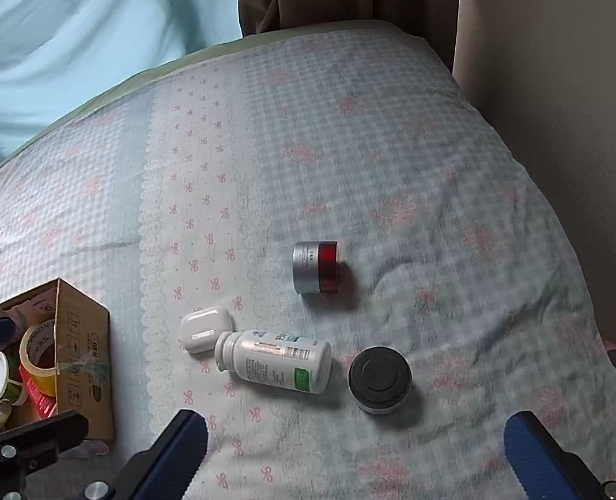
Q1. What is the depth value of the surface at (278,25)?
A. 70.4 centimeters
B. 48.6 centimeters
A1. A

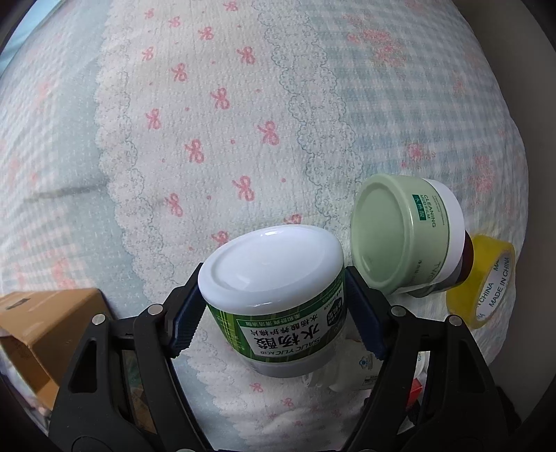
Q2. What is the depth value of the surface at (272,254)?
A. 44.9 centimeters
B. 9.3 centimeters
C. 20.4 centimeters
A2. B

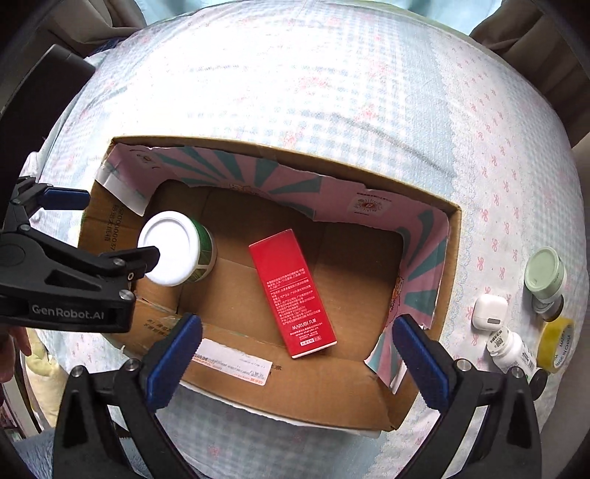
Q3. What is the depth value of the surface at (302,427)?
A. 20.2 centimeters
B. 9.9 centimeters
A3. A

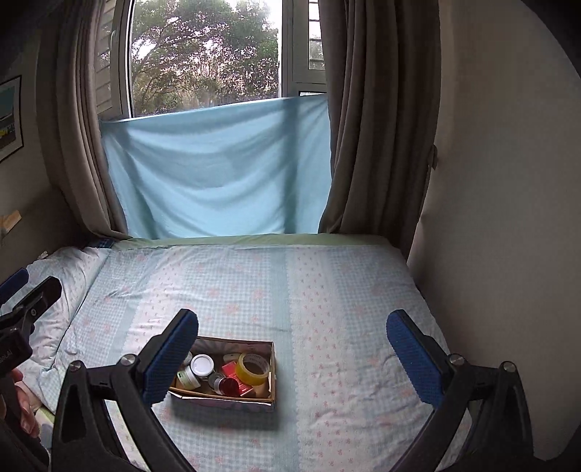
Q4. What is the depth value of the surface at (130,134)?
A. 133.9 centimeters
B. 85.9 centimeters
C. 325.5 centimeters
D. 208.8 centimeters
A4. B

